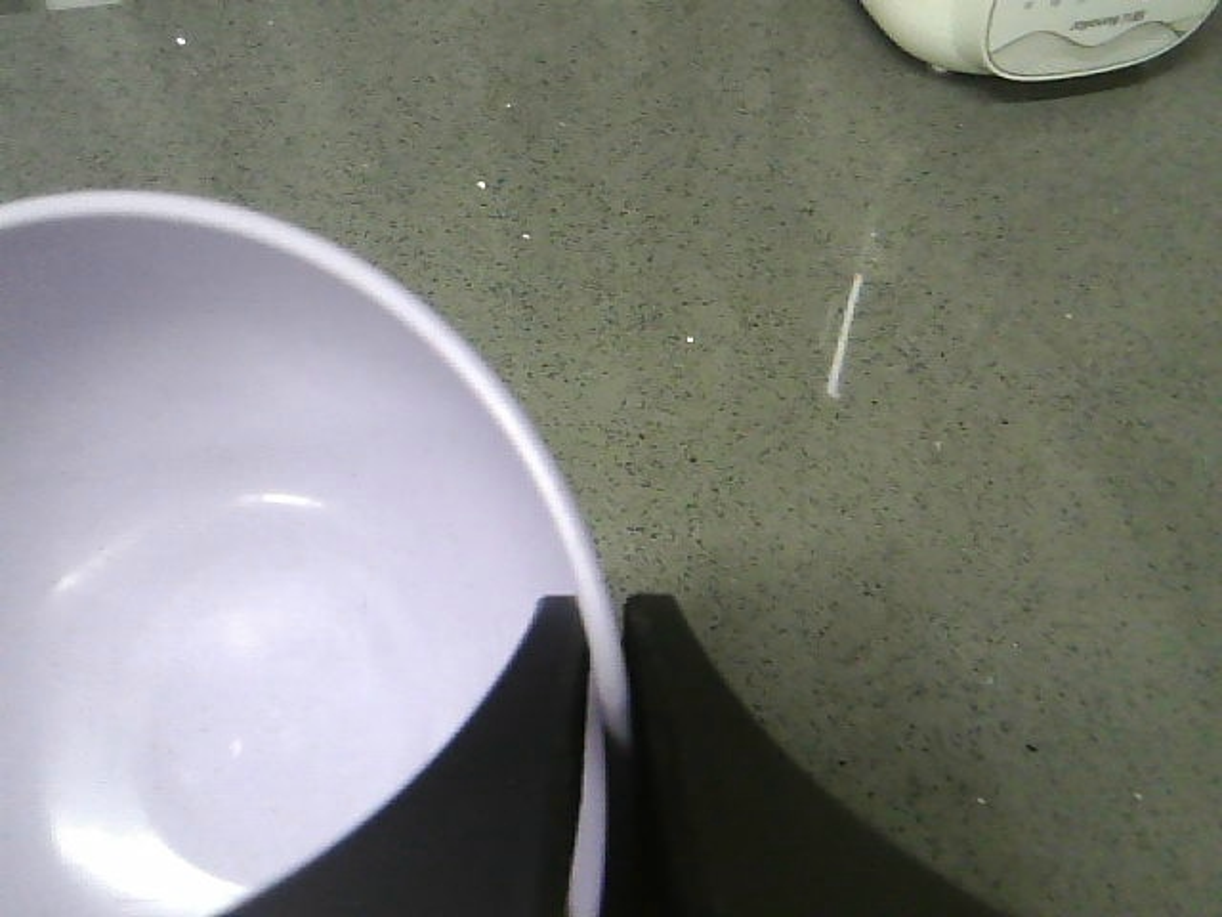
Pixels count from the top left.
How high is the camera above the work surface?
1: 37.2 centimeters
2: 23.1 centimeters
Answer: 1
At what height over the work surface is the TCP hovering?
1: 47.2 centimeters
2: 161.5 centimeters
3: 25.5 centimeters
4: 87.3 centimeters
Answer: 3
